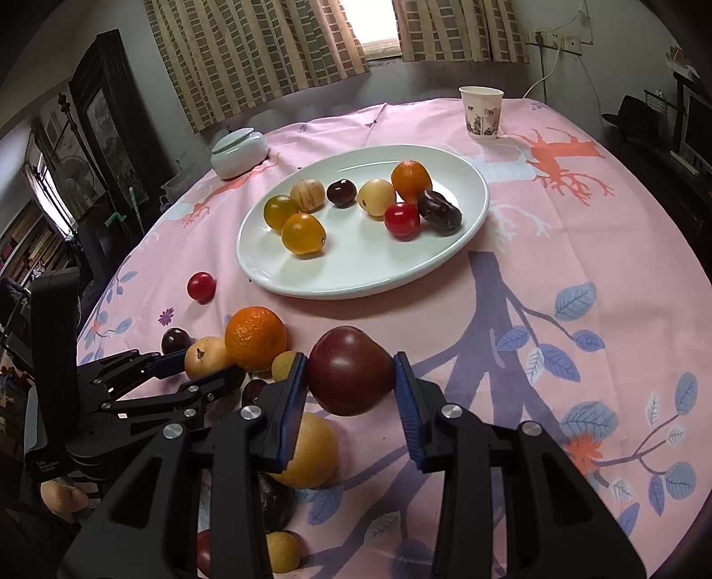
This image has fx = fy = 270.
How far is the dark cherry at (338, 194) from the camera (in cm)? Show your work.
Physical size ≈ 3.3 cm
Opposite edges: (328, 199), (355, 186)
Apparent size = √((355 - 328)² + (199 - 186)²) = 30 px
Distance = focal length × physical size / apparent size = 270 × 3.3 / 30 = 29.7 cm
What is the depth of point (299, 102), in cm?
100.4
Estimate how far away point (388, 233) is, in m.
0.248
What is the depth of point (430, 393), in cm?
8.6
